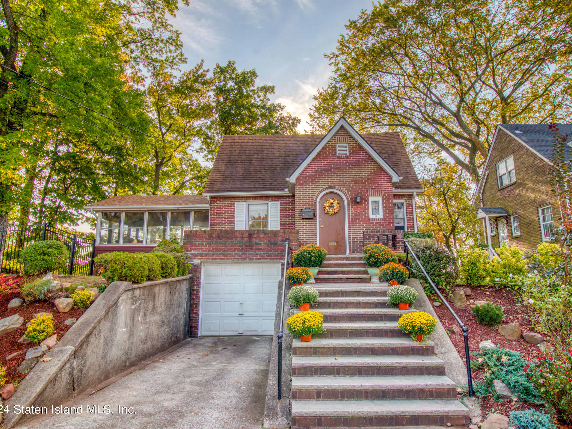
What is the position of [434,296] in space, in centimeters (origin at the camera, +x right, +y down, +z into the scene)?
(353, 195, 685)

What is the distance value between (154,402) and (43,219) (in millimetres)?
16759

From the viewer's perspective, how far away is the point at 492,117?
21.3 meters

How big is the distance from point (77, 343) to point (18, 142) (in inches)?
416

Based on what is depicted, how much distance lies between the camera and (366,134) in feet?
52.4

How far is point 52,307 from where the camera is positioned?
5.72 m

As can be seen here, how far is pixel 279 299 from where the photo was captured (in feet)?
22.4

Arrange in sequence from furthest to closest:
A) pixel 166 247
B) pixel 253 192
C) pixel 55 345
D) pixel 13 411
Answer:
pixel 253 192, pixel 166 247, pixel 55 345, pixel 13 411

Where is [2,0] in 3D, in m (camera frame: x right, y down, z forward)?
(-10.07, -7.64, 10.80)

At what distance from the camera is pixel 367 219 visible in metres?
10.2

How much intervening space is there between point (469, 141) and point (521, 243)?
28.2 feet

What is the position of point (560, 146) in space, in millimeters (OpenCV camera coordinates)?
(5586, -1385, 5793)

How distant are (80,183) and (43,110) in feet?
18.4

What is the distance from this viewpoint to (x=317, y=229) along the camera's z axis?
10423mm

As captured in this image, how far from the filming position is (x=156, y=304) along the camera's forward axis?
7.37 m

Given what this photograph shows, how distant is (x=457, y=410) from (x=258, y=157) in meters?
12.4

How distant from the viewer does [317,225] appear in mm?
10445

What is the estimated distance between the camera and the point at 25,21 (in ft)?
36.1

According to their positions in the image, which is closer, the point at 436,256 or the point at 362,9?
the point at 436,256

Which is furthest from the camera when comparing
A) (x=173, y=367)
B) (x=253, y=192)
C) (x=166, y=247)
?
(x=253, y=192)

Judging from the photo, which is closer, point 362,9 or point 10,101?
point 10,101

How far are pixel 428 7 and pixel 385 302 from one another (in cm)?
2058
